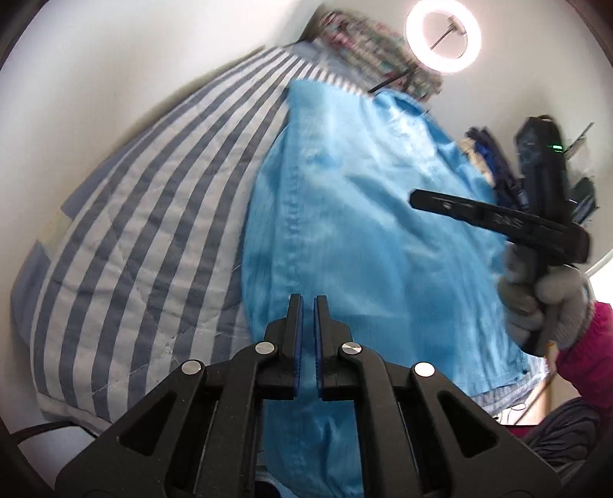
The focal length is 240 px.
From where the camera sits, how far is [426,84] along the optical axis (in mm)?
1050

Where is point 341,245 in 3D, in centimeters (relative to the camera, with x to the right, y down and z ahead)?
(2.7, 0.2, 18.6)

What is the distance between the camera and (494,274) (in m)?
0.353

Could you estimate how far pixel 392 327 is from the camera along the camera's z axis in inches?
6.78

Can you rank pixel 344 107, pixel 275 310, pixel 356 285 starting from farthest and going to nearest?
pixel 344 107, pixel 356 285, pixel 275 310

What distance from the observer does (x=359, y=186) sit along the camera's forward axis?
0.257 m

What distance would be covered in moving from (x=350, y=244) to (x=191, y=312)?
0.130 metres

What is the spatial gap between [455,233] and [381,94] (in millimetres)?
527

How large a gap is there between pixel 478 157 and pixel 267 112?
756 millimetres

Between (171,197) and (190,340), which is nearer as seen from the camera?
(190,340)

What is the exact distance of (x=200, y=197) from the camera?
163 mm

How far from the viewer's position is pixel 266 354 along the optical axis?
0.256 ft

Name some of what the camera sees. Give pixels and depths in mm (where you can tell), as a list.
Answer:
- pink sleeve (586, 344)
- folded floral quilt (367, 46): 936 mm
- lit ring light (414, 36)
- large light-blue pinstriped garment (364, 229): 208 mm

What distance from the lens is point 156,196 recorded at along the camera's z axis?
0.143 meters

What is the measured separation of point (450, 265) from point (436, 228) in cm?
5.6

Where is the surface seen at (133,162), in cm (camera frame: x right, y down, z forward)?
(-13.6, -6.3, 14.2)

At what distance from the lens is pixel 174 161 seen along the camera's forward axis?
165 millimetres

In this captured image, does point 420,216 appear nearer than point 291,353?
No
